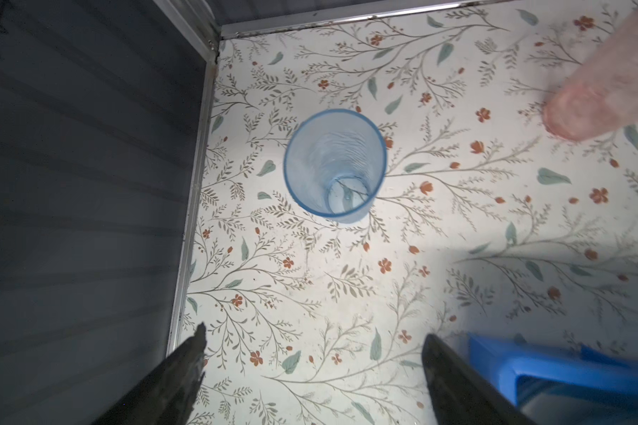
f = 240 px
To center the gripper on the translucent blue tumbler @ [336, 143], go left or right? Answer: The translucent blue tumbler @ [336, 143]? right.
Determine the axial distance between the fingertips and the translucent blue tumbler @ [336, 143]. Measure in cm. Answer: Approx. 18.9 cm.
